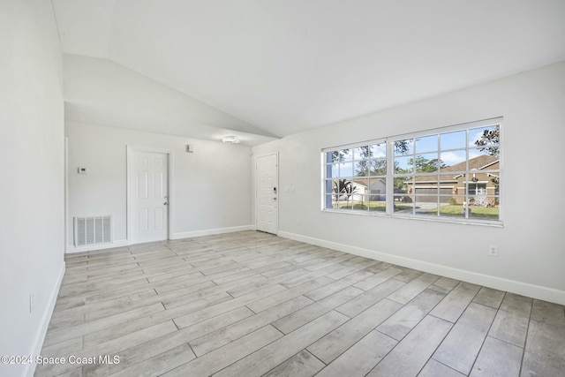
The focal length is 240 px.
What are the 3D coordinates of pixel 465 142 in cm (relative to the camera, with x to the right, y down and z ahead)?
(241, -60, 312)

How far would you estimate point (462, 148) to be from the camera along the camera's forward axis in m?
3.13

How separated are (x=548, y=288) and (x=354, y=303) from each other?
2.08 meters

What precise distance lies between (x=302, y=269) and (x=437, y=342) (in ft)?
6.08

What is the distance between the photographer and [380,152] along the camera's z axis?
4.00 metres

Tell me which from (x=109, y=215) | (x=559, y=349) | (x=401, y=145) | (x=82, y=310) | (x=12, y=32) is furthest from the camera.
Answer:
(x=109, y=215)

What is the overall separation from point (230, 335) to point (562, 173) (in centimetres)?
363

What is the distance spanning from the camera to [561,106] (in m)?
2.46

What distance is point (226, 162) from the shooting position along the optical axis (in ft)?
20.7

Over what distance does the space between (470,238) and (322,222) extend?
2412 millimetres

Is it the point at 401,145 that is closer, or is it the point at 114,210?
the point at 401,145

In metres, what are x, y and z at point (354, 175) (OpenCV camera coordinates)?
(1.34, -0.25, 4.40)

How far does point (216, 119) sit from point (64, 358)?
4103mm

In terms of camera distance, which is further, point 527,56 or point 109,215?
point 109,215

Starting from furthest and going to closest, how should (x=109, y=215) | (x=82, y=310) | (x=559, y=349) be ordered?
(x=109, y=215), (x=82, y=310), (x=559, y=349)

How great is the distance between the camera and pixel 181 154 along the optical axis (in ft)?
18.3

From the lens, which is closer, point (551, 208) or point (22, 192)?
point (22, 192)

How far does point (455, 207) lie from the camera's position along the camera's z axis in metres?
3.24

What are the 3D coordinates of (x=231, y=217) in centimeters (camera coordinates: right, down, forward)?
(-137, 79, 641)

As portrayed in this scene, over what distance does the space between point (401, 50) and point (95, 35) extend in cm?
399

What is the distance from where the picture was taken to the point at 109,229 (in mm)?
4707

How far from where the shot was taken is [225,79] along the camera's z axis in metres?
3.84

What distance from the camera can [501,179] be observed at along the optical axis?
111 inches
